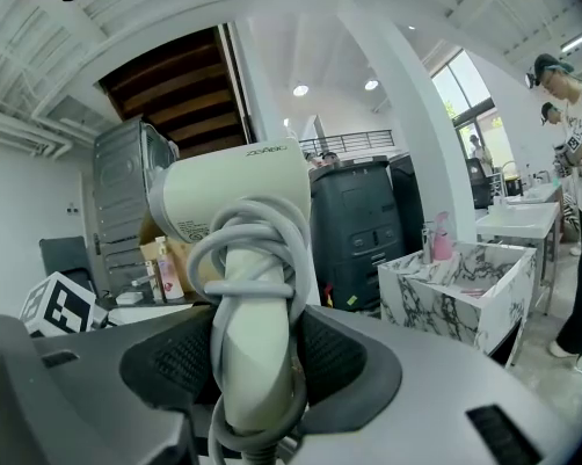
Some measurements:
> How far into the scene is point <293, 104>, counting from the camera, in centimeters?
~433.4cm
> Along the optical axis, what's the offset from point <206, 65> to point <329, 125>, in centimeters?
~352.7cm
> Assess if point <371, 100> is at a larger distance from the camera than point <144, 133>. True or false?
true
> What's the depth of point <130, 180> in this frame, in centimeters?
~79.1cm
